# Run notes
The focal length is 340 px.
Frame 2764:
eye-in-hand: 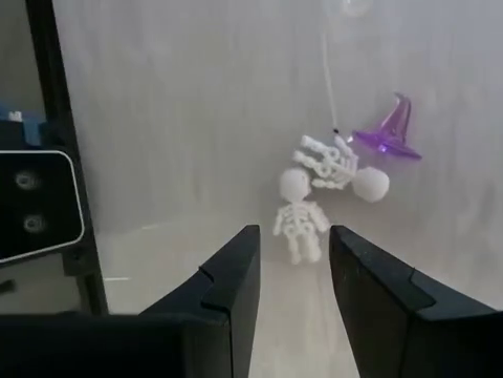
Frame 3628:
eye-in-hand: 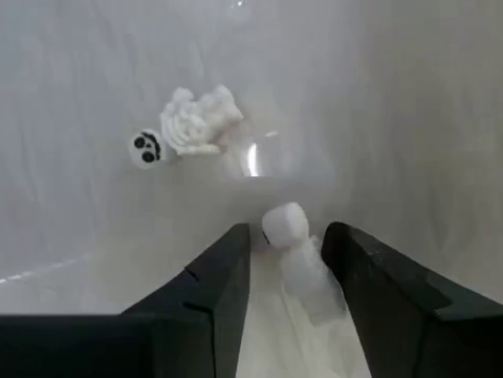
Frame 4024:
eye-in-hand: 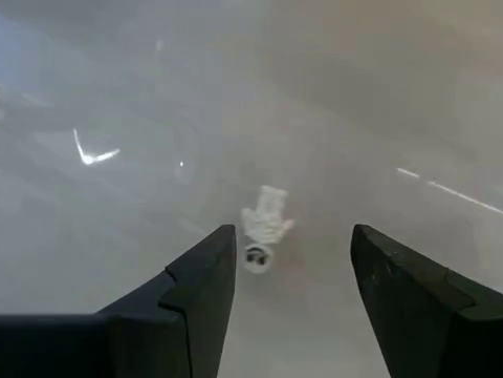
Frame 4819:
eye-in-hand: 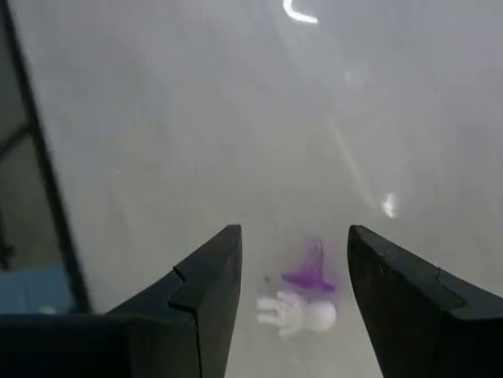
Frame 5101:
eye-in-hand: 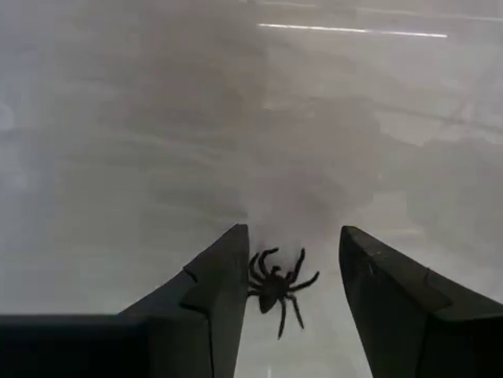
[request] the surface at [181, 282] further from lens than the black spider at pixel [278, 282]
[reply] no
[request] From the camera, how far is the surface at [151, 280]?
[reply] approx. 110 mm
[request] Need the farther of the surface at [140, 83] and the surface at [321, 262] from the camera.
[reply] the surface at [321, 262]
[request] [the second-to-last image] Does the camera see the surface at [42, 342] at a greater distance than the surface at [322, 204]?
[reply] no
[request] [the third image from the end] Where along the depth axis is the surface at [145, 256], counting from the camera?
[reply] approx. 161 mm
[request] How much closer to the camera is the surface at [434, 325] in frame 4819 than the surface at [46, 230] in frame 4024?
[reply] 111 mm
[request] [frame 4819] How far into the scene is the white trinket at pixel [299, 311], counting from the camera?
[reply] approx. 146 mm
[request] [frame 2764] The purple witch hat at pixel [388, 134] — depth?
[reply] approx. 118 mm
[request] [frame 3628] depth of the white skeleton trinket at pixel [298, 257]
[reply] approx. 99 mm
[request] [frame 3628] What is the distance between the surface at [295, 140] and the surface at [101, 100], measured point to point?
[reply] approx. 62 mm
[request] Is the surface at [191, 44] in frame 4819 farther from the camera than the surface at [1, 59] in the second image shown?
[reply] yes
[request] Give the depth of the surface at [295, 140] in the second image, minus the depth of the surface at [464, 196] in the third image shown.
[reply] -31 mm
